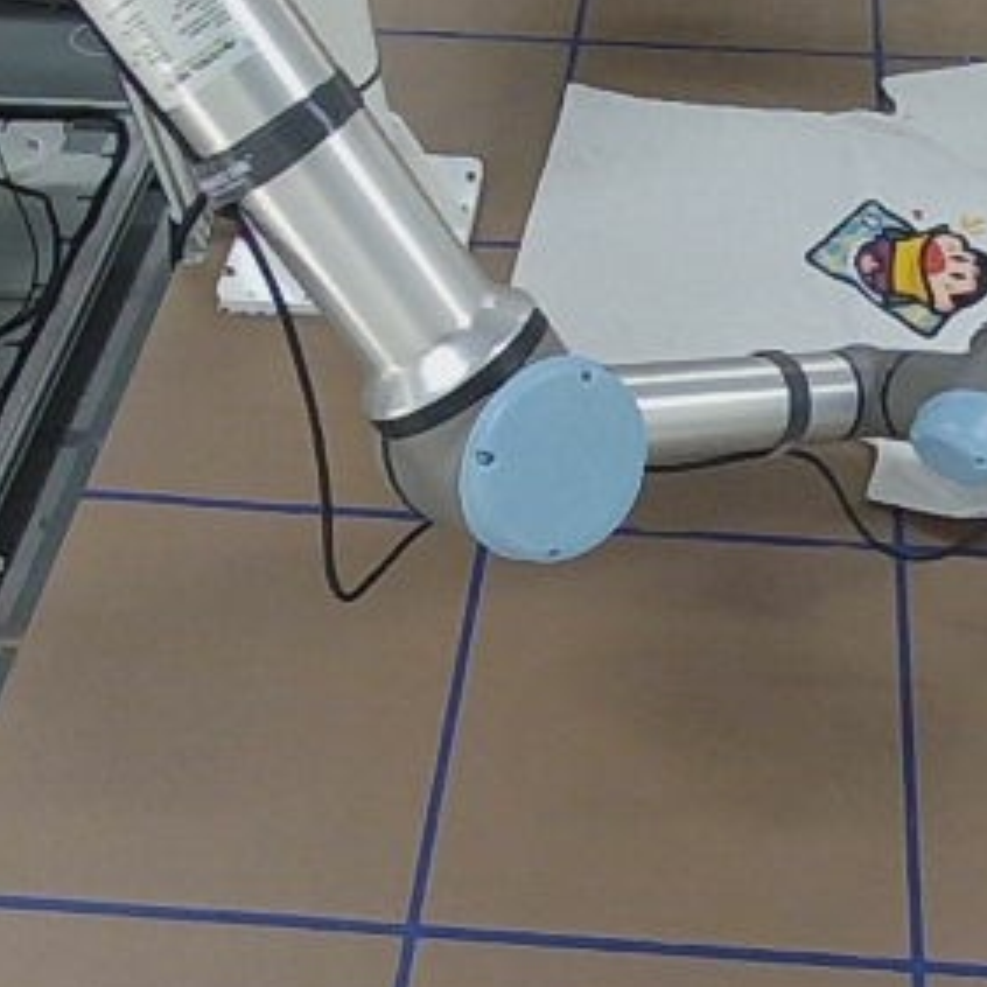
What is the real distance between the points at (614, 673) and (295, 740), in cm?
28.2
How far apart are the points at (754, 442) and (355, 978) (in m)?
0.52
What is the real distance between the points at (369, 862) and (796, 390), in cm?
51.3
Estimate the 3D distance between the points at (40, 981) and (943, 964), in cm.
70.1
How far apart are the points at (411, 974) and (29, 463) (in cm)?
170.3
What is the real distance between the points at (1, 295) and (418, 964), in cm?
198.0
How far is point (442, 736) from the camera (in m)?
1.12
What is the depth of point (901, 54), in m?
1.71
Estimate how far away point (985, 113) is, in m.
1.63
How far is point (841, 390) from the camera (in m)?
1.01
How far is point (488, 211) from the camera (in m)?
1.52
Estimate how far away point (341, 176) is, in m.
0.65
